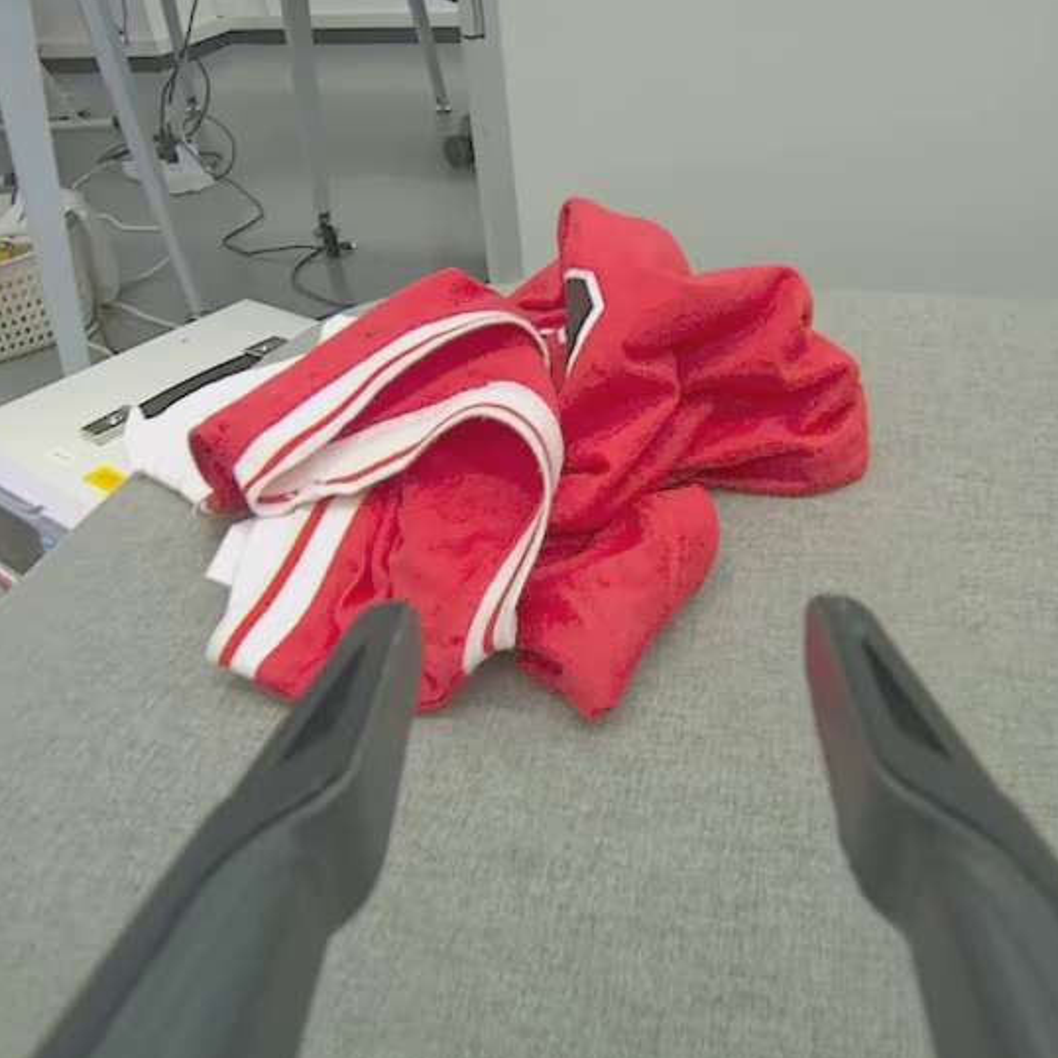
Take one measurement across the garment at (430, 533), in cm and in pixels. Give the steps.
Actual size ≈ 19.4 cm
Edges: (210, 641), (825, 340)
Size in the image = √((825 − 210)² + (641 − 340)²) = 685 px
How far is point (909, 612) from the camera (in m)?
0.247
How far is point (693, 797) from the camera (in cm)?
21.0
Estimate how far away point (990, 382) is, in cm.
33.5
